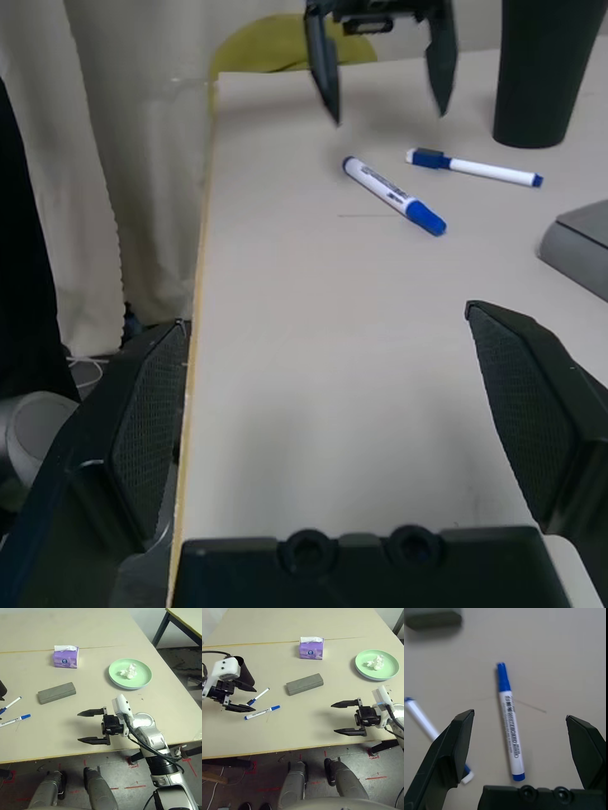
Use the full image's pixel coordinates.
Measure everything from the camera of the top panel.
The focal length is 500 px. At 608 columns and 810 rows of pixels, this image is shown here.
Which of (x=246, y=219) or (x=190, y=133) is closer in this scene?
(x=246, y=219)

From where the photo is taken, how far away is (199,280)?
0.313 m

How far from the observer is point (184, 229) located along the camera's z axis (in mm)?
1337

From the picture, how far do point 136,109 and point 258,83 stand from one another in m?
0.591

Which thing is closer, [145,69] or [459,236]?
[459,236]

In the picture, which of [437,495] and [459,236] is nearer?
[437,495]

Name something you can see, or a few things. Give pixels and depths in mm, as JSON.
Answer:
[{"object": "cup", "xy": [542, 65], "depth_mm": 399}]

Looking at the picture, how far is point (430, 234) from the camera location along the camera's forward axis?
1.106 ft

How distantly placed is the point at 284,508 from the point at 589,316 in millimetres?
187

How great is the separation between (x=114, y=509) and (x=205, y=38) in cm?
118.1

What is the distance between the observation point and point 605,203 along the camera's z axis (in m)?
0.297

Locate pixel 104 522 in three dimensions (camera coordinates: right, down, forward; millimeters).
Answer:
(-33, 37, 82)

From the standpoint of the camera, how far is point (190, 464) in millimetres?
203

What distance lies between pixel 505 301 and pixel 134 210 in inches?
46.45

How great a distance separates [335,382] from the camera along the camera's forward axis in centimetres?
23.5

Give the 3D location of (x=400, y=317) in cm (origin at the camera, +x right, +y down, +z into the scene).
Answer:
(5.2, 0.7, 27.0)

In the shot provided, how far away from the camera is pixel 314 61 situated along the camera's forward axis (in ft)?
1.080

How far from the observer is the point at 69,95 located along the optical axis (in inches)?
40.39
